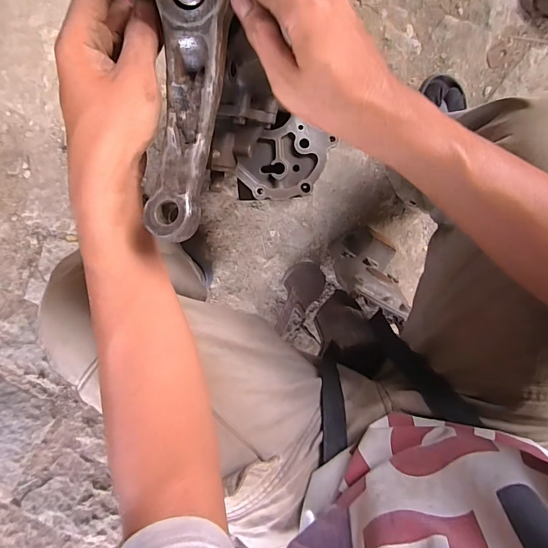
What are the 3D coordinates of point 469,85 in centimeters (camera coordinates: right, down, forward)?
(39.2, -38.0, 73.6)

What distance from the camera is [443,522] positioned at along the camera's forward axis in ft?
0.896

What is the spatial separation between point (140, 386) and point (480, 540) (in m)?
0.238

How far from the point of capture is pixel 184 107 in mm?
244

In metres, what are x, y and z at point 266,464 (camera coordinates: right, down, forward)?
(-0.007, 0.167, 0.372)

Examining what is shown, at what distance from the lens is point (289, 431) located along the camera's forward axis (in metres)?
0.401

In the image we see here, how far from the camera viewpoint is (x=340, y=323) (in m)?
0.592

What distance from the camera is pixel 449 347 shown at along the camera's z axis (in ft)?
1.308

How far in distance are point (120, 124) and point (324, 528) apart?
1.041ft

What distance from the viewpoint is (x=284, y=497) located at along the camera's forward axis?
0.384 meters

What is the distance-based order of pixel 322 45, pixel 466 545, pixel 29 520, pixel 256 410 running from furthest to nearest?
pixel 29 520, pixel 256 410, pixel 466 545, pixel 322 45

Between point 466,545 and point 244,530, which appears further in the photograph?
point 244,530

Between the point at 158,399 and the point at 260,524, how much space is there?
19.2cm

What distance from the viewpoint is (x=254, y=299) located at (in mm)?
830

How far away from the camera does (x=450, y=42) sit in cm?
70.8

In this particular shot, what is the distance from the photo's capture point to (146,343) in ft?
0.907

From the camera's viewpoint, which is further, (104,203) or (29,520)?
(29,520)

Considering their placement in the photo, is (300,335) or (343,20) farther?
(300,335)

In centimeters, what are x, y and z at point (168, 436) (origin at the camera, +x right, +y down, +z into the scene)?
(-7.2, 11.0, 28.5)

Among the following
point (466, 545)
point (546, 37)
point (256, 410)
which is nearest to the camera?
point (466, 545)

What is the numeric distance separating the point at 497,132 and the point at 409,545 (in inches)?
12.55

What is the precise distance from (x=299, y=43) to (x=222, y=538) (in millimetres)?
316

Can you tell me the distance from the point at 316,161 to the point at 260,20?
1.001 ft
